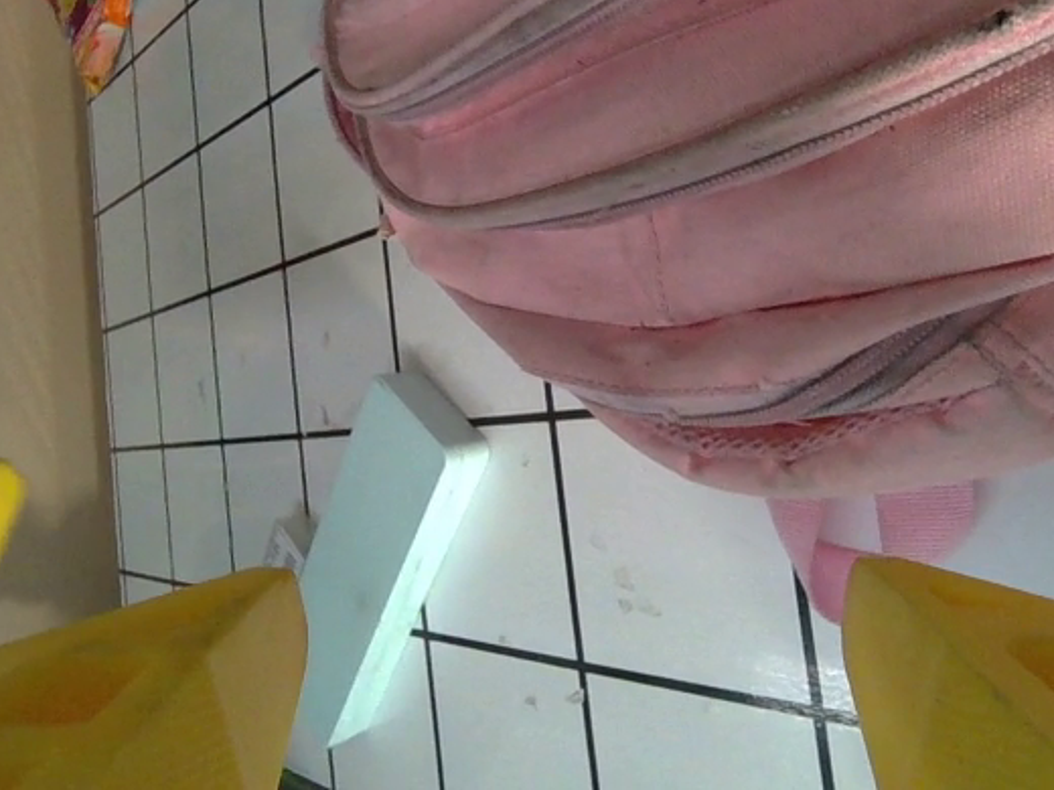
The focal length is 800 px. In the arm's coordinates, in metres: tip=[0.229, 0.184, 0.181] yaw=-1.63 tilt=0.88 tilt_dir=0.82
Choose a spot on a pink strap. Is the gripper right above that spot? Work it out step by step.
Pink strap: pixel (927, 521)
Spot straight below the gripper: (900, 486)
Offset right in the image ≈ -0.016 m (as if seen from straight overhead; perspective puts the point's pixel right of the landing spot)
Offset up in the image ≈ -0.020 m
Image right, in the arm's axes = (cos(yaw), sin(yaw)) = (cos(-1.63), sin(-1.63)) = (-0.059, -0.998)
Image up, in the arm's axes = (-sin(yaw), cos(yaw)) = (0.998, -0.059)
Move = offset right × image right + offset up × image up = -0.016 × (-0.059, -0.998) + (-0.020) × (0.998, -0.059) = (-0.019, 0.017) m
New position = tip + move = (0.229, 0.184) + (-0.019, 0.017) = (0.210, 0.201) m
Distance to move = √((-0.019)² + 0.017²) = 0.025 m
Lined up (within 0.02 m)? 0.025 ≥ 0.02, so no
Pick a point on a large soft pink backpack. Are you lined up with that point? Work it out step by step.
Large soft pink backpack: pixel (787, 130)
Spot straight below the gripper: (900, 486)
Offset right in the image ≈ -0.008 m
Offset up in the image ≈ 0.072 m
Image right, in the arm's axes = (cos(yaw), sin(yaw)) = (cos(-1.63), sin(-1.63)) = (-0.059, -0.998)
Image up, in the arm's axes = (-sin(yaw), cos(yaw)) = (0.998, -0.059)
Move = offset right × image right + offset up × image up = -0.008 × (-0.059, -0.998) + 0.072 × (0.998, -0.059) = (0.072, 0.004) m
New position = tip + move = (0.229, 0.184) + (0.072, 0.004) = (0.301, 0.188) m
Distance to move = √(0.072² + 0.004²) = 0.072 m
Lined up (within 0.02 m)? 0.072 ≥ 0.02, so no
